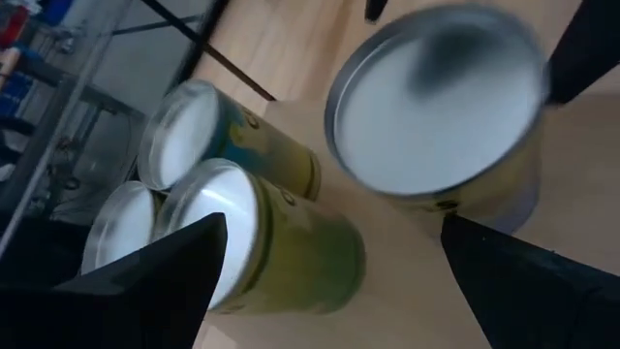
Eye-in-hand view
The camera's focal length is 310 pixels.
Q1. How far left/right, up/down and in/out from the fingertips is the labelled can at column 294, row 257? Give it in inches.
A1. Approximately 0.7 inches to the left, 1.0 inches down and 0.9 inches forward.

